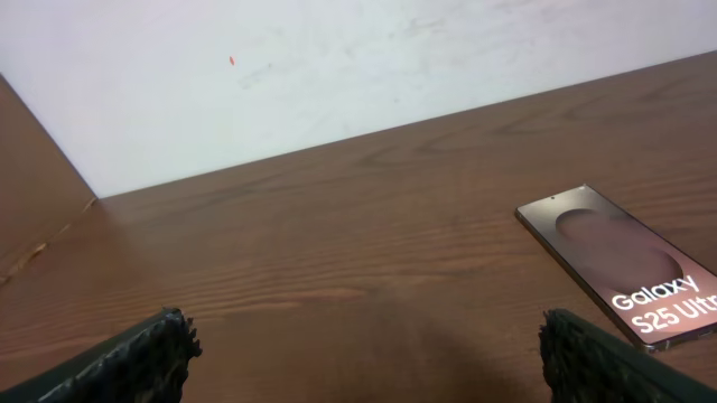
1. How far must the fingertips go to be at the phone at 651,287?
Roughly 26.9 centimetres.
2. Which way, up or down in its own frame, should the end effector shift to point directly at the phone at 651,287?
Down.
